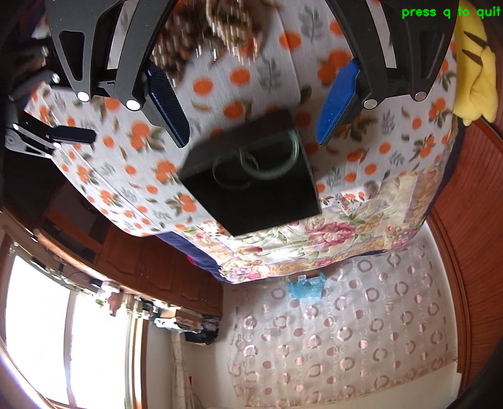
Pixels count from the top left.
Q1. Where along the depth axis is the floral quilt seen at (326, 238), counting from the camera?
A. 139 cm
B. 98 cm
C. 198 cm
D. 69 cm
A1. B

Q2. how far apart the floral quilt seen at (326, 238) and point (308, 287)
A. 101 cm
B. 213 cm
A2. A

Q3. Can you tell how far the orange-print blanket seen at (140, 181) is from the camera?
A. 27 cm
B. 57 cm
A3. A

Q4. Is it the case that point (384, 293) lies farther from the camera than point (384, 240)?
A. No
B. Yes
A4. B

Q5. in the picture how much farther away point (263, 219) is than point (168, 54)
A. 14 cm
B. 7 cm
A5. A

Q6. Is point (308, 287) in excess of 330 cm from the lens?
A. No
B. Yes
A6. A

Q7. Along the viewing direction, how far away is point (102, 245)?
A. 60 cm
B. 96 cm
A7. B

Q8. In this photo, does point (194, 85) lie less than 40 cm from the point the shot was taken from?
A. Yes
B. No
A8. A

